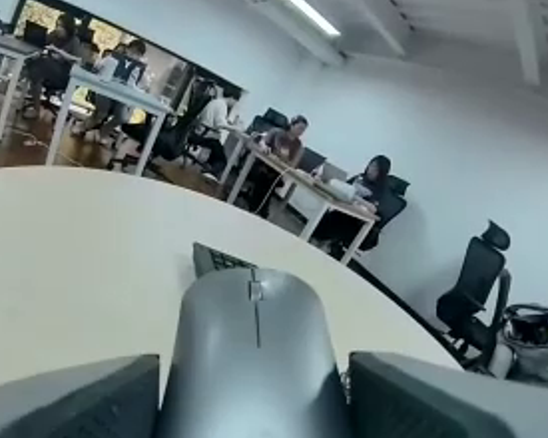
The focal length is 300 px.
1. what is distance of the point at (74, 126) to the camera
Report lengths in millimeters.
3039 mm
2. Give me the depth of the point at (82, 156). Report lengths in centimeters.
258.9 cm
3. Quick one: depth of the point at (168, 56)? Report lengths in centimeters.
391.7 cm
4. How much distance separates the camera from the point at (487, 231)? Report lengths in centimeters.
221.2 cm
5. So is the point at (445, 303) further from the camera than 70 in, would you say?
Yes
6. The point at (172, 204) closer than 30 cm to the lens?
No
